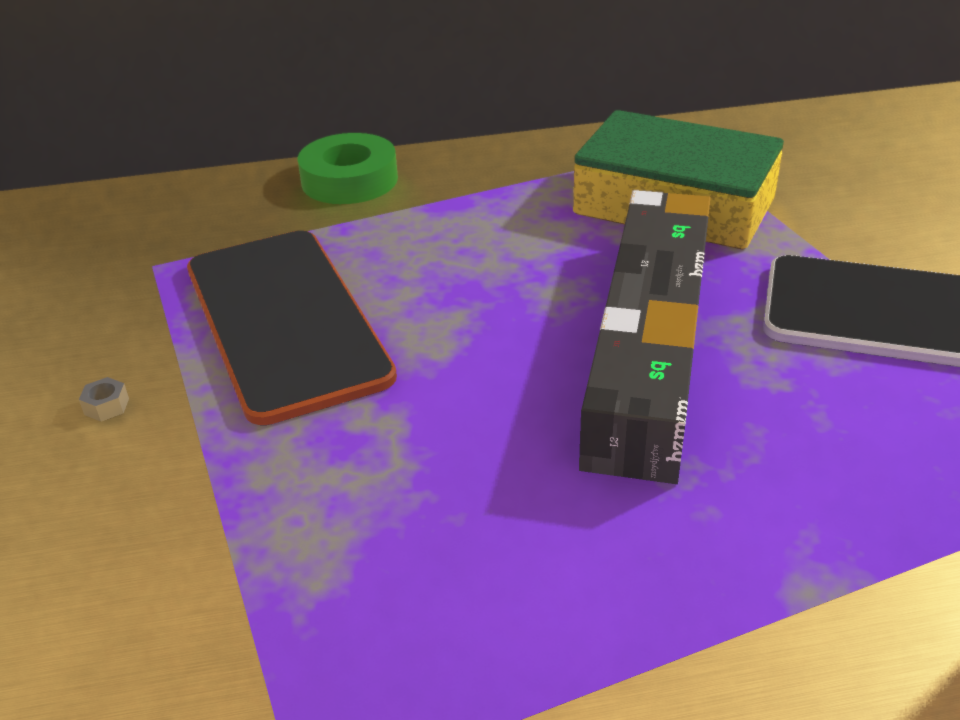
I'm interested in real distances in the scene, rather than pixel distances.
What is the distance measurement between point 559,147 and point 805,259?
20.9cm

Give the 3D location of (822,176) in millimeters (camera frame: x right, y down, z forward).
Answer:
(224, -120, 660)

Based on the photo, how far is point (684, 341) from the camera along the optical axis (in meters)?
0.465

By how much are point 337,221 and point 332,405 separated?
7.12 inches

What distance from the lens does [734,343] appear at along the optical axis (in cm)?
52.3

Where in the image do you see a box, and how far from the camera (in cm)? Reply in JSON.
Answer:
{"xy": [646, 342], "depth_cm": 46.5}

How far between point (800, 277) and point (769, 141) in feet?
0.344

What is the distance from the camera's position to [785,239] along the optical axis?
60.1 centimetres

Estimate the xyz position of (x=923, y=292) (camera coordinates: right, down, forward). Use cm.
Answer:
(23.6, -3.6, 53.9)

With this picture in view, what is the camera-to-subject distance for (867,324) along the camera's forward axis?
1.701ft

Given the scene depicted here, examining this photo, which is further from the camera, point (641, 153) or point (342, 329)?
point (641, 153)

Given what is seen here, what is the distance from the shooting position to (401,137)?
0.928 m

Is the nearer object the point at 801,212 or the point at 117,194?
the point at 801,212

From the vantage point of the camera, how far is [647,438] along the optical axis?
1.416 ft

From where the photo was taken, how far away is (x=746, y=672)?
36.9cm

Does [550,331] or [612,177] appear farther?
[612,177]

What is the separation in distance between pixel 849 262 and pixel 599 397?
0.213m

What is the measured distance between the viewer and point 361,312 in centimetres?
54.3
